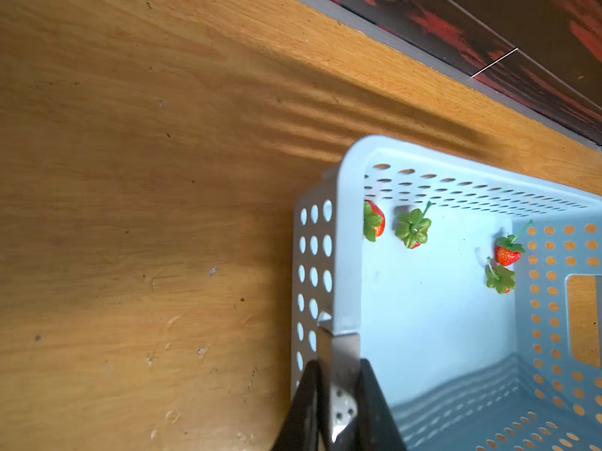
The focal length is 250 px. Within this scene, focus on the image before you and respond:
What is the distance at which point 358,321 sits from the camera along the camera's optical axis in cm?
8.5

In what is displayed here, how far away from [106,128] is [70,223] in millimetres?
50

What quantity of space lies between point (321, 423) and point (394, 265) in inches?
5.92

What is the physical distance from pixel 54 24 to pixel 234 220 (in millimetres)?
128

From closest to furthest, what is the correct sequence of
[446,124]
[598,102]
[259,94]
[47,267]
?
1. [47,267]
2. [259,94]
3. [446,124]
4. [598,102]

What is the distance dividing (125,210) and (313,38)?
185 millimetres

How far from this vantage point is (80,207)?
14.0cm

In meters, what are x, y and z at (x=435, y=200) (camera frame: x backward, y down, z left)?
(-0.204, -0.020, -0.115)

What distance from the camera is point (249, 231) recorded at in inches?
6.70

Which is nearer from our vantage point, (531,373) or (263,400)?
(263,400)

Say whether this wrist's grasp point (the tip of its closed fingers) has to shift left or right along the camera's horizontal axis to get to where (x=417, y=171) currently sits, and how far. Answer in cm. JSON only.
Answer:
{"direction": "right", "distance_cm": 5.3}

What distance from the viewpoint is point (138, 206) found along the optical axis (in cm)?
15.0

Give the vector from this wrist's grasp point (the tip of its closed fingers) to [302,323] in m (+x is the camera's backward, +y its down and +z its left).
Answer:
(-0.044, -0.001, 0.010)

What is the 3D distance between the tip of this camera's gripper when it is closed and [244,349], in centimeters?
8.3

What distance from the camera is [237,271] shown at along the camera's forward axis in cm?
16.5

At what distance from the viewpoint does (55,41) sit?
0.475ft

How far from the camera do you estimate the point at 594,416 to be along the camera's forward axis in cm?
20.2

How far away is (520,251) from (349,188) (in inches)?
10.98

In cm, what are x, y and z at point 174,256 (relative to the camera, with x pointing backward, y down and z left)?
(-15.3, 1.6, 7.1)

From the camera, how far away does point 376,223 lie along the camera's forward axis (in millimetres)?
188

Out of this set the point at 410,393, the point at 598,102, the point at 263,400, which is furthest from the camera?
the point at 598,102

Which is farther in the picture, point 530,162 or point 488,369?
point 530,162

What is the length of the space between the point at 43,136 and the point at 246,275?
11.8 centimetres

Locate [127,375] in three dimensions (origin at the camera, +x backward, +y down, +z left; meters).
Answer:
(-0.139, 0.071, 0.087)

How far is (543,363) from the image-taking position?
0.239m

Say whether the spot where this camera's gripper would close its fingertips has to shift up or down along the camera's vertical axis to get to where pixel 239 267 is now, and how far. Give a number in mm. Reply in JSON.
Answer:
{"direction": "up", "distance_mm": 26}

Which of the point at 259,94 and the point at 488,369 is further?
the point at 488,369
